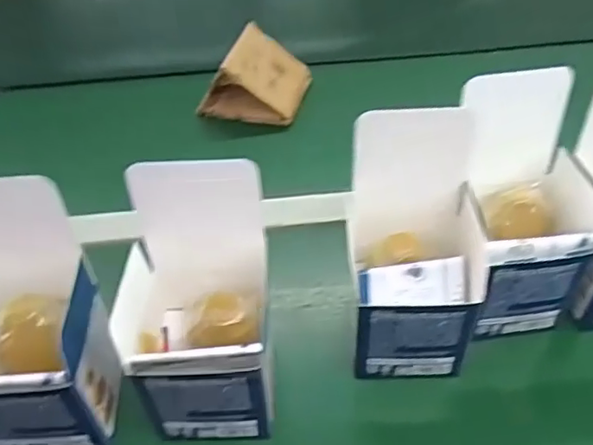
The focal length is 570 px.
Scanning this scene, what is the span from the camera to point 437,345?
40.1cm

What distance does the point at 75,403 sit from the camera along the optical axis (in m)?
0.355

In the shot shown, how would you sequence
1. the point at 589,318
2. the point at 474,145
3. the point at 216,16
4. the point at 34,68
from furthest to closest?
the point at 216,16
the point at 34,68
the point at 589,318
the point at 474,145

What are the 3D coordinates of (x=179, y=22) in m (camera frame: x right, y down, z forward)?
(-0.173, -0.296, 0.841)

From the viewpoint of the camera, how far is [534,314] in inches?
17.43

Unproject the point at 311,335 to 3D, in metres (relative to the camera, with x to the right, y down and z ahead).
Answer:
(0.012, 0.092, 0.464)

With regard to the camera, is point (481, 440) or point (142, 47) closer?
point (481, 440)

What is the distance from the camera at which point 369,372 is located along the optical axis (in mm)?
428

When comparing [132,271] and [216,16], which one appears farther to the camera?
[216,16]

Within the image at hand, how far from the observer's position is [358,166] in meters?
0.396

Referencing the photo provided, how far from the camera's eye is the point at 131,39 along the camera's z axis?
31.95 inches

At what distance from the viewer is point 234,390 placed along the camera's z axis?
35.6 centimetres

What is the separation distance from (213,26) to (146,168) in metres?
0.609

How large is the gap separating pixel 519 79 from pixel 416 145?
83mm

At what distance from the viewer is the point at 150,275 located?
0.395 m

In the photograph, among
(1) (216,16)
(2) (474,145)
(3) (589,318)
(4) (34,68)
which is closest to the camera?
(2) (474,145)

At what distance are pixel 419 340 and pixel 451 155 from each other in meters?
0.131

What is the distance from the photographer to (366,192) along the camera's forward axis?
0.403 m

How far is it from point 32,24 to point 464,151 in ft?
2.019

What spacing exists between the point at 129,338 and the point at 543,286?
0.291m

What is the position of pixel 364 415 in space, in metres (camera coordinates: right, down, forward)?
(0.054, 0.154, 0.455)

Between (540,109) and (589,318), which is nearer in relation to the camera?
(540,109)

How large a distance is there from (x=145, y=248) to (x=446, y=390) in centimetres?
26.5
